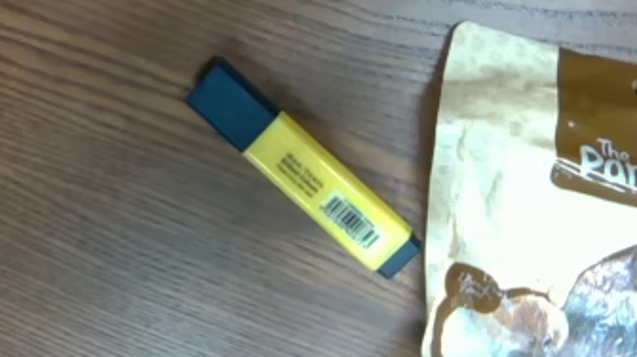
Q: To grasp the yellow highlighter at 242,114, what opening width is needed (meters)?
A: 0.024 meters
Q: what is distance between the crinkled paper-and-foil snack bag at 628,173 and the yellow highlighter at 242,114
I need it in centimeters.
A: 14.6 centimeters
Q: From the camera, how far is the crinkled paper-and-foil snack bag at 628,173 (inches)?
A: 8.8 inches
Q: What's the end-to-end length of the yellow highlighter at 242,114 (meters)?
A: 0.114 meters
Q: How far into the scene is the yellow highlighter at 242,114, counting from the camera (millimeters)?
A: 251 millimeters
